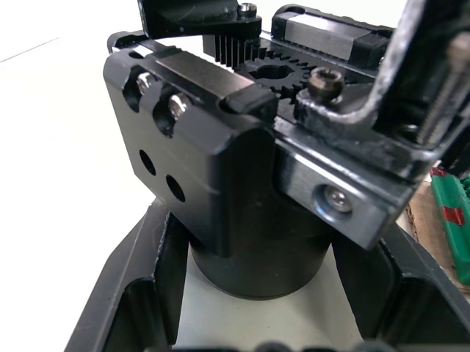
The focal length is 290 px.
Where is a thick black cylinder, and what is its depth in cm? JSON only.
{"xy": [273, 269], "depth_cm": 7.4}
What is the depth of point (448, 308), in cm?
5.3
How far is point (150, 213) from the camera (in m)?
0.070
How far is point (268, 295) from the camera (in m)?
0.086
